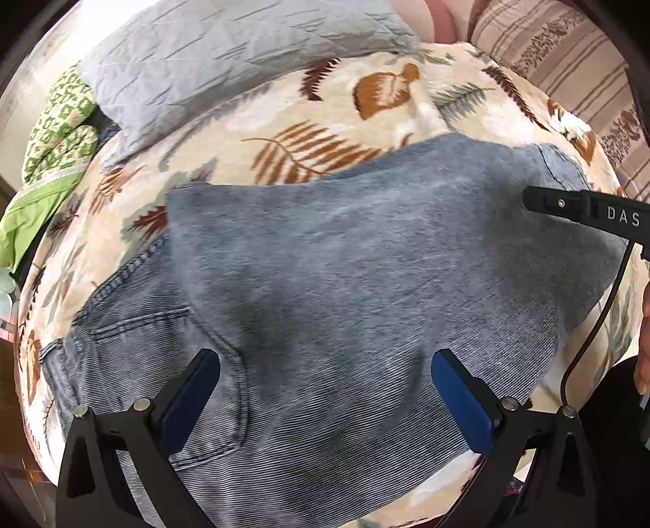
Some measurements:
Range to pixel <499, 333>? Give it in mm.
About 126 millimeters.

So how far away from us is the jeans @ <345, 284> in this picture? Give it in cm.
About 13.7 centimeters.

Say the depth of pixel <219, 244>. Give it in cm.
About 14.6 centimeters.

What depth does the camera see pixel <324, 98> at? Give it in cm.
About 27.3 centimeters.

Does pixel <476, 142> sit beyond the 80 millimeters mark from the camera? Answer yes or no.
Yes.

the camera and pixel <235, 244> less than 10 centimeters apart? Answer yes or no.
No.

